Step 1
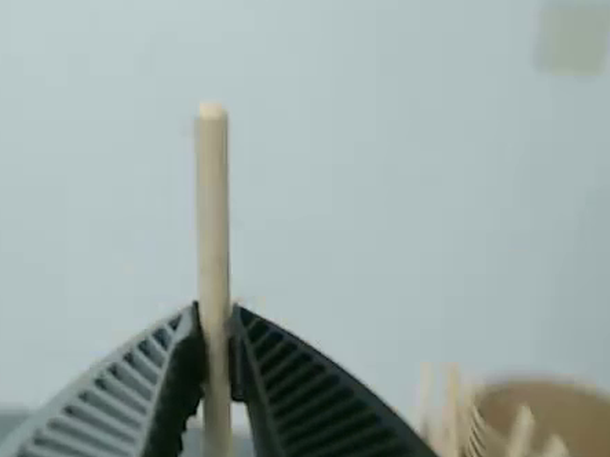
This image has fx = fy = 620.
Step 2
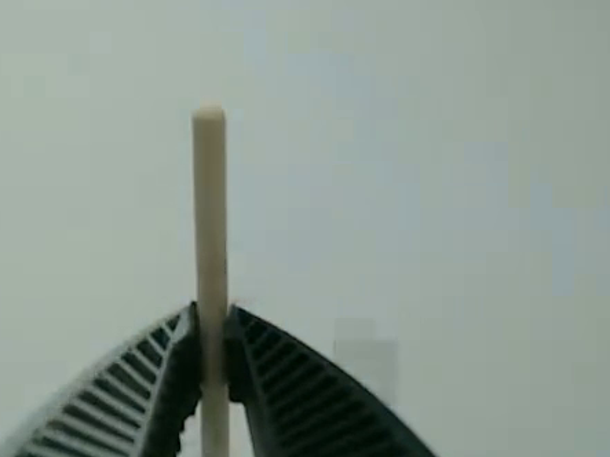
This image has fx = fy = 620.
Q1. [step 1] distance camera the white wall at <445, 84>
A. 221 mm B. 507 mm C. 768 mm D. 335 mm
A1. B

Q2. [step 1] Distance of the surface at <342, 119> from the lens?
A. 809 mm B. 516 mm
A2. B

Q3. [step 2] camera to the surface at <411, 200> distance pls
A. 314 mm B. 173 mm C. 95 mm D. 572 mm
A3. D

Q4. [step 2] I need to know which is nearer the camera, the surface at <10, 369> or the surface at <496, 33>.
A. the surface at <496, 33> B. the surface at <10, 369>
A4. B

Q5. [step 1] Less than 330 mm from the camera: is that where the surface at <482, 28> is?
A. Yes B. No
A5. B

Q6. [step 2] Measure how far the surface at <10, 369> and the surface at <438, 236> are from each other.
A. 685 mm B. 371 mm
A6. B

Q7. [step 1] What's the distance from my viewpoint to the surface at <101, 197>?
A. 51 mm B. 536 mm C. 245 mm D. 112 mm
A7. B

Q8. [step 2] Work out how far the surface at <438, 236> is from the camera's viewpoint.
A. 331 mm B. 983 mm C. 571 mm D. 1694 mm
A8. C

